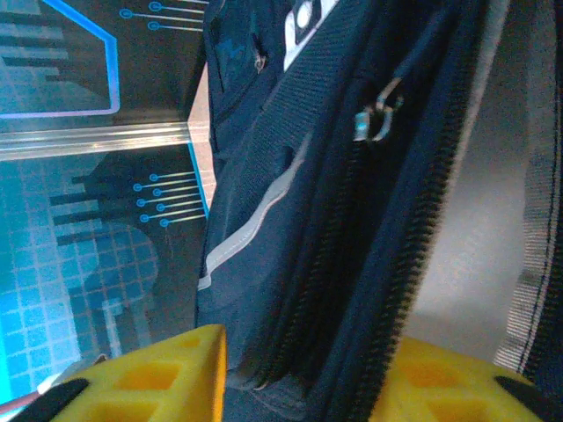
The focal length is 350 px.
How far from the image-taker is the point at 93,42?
524 mm

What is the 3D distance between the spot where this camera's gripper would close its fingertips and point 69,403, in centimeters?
5.2

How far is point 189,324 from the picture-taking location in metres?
0.749

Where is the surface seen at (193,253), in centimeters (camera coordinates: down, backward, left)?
(9.0, -79.1, 20.4)

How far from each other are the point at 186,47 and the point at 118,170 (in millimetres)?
334

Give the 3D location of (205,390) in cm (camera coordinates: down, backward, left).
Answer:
(3.6, -7.1, 1.6)

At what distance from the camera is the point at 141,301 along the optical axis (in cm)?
72.4

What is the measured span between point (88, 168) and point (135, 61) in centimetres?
28.6

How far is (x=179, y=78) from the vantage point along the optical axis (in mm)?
663

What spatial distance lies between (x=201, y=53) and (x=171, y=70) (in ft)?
0.232

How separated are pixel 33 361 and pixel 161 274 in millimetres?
269

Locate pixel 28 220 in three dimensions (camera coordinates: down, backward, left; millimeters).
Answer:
(11, -682, 509)

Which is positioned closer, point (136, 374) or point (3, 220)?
point (136, 374)

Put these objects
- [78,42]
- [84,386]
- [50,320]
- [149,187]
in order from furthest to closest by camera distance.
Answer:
[149,187], [50,320], [78,42], [84,386]

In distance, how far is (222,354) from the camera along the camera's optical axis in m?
0.085

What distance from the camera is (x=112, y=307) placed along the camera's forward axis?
2.299 feet

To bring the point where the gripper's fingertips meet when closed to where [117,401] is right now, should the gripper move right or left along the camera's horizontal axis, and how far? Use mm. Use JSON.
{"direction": "left", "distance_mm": 30}

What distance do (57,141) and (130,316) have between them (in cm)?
40.1

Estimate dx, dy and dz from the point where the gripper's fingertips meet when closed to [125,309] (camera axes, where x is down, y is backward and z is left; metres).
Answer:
(0.163, -0.616, 0.327)

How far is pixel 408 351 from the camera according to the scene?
7.3cm

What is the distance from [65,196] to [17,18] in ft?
1.188

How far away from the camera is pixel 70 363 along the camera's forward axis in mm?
650

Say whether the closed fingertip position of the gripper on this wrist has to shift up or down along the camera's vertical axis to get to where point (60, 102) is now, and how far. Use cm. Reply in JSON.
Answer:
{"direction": "up", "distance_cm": 24.5}

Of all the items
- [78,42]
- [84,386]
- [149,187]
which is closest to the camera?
[84,386]

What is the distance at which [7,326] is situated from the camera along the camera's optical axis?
0.628 meters

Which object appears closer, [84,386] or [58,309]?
[84,386]
